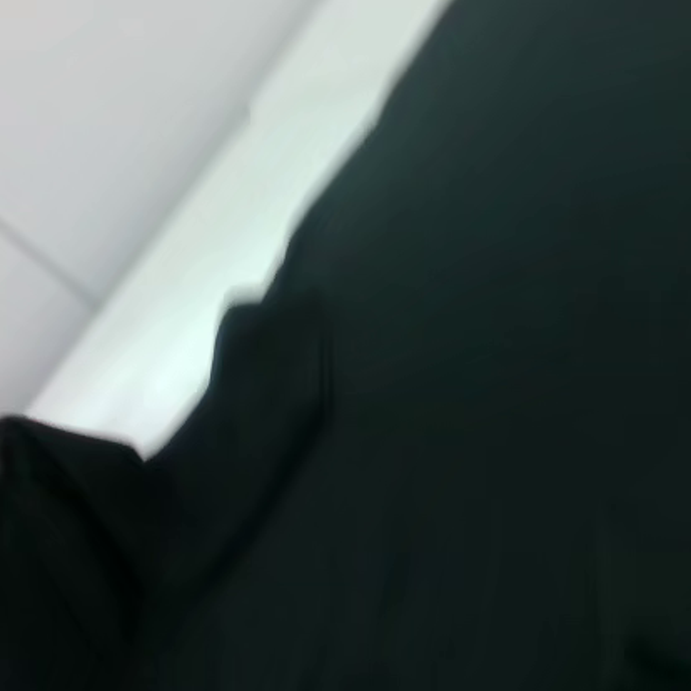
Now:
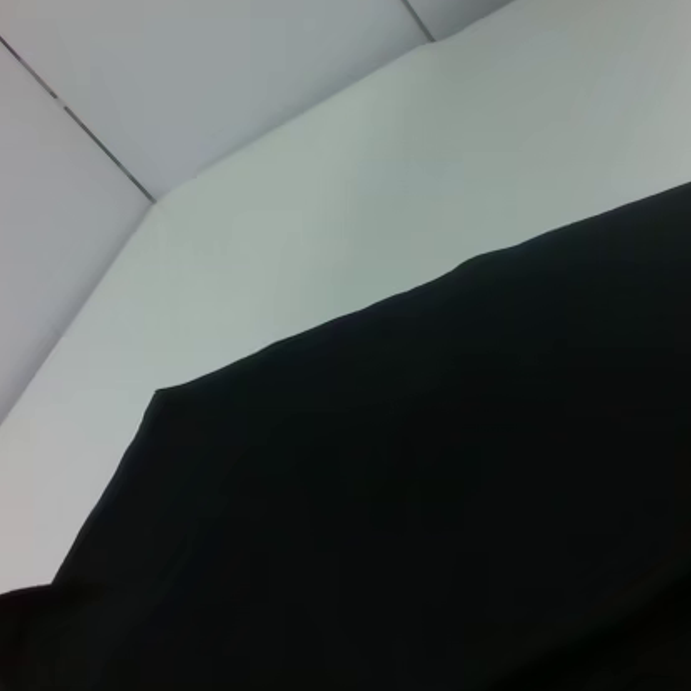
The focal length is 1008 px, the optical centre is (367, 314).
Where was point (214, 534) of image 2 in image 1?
[558, 11]
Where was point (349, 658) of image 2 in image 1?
[680, 67]
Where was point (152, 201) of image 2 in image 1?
out of view
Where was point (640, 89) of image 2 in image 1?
out of view
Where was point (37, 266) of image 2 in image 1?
out of view
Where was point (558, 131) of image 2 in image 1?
out of view
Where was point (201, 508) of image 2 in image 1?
out of view
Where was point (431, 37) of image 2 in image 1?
out of view
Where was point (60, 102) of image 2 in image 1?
out of view
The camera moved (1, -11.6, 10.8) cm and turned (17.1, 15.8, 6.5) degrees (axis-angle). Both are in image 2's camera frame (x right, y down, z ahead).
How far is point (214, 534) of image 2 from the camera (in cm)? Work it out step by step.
Same point in image 1: (558, 11)
Lens distortion: small
Corrected for the turn = (558, 11) rotated by (-17.1, -15.8, -6.5) degrees = (257, 320)
Disparity in y = 320 - 534 = -214 px
Pixels from centre = 320 - 314 = 6 px
Depth = (focal length * move down - pixels from centre * move ahead) / disparity = (1008 * (-11.6) - 6 * 10.8) / (-214) = (-11692.8 - 64.8) / (-214) = -11757.6 / (-214) = 54.9 cm
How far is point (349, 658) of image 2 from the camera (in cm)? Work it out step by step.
Same point in image 1: (680, 67)
Lens distortion: small
Corrected for the turn = (680, 67) rotated by (-17.1, -15.8, -6.5) degrees = (375, 362)
Disparity in y = 362 - 658 = -296 px
Pixels from centre = 362 - 314 = 48 px
Depth = (focal length * move down - pixels from centre * move ahead) / disparity = (1008 * (-11.6) - 48 * 10.8) / (-296) = (-11692.8 - 518.4) / (-296) = -12211.2 / (-296) = 41.3 cm
